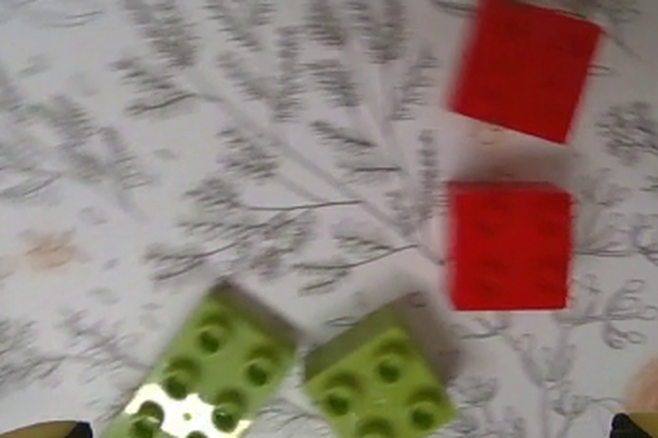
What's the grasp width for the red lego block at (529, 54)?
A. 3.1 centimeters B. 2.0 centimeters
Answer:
A
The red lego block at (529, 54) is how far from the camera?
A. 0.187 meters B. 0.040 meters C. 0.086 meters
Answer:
A
